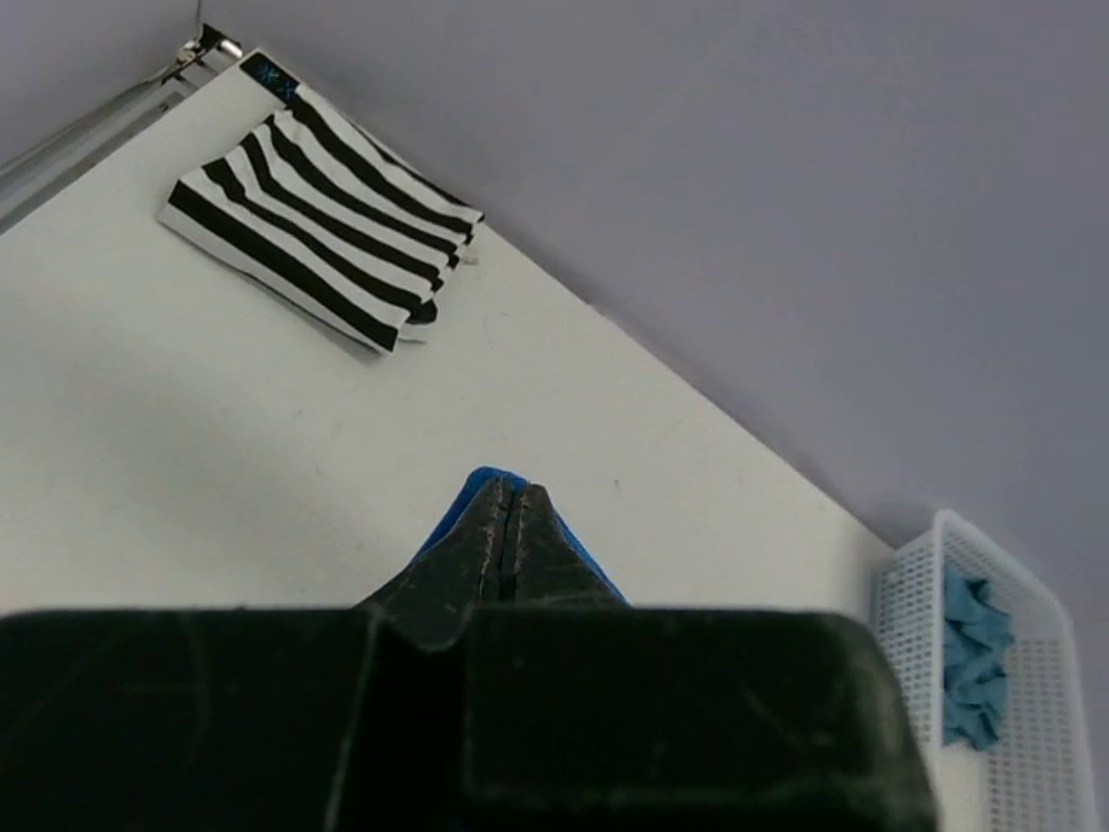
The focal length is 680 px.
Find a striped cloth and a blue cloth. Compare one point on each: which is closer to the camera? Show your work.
Striped cloth: pixel (309, 207), depth: about 57.2 cm
Blue cloth: pixel (976, 628), depth: about 77.4 cm
Comparison: 57.2 < 77.4
Closer to the camera: striped cloth
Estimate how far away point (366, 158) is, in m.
0.621
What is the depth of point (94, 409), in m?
0.452
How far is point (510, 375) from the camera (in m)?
0.644
